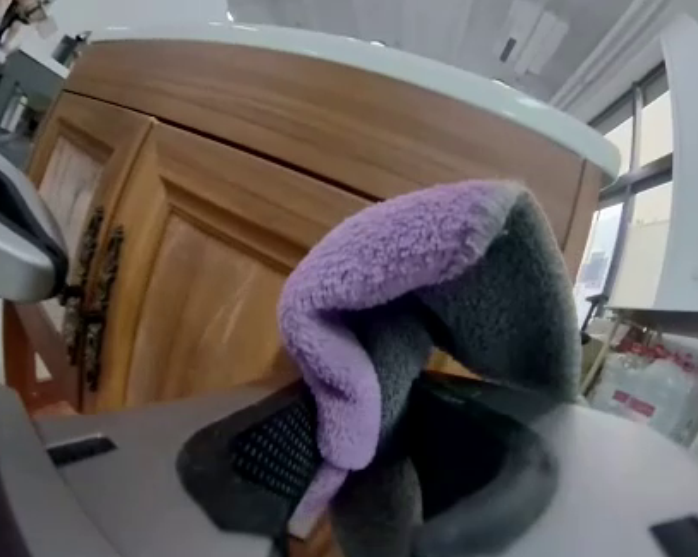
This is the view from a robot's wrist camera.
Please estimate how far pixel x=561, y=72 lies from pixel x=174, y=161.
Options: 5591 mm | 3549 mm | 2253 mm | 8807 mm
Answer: 5591 mm
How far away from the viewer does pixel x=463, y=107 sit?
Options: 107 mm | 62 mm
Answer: 107 mm
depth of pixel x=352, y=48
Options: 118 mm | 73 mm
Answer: 118 mm
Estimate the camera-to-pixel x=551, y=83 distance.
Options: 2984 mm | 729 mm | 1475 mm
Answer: 2984 mm
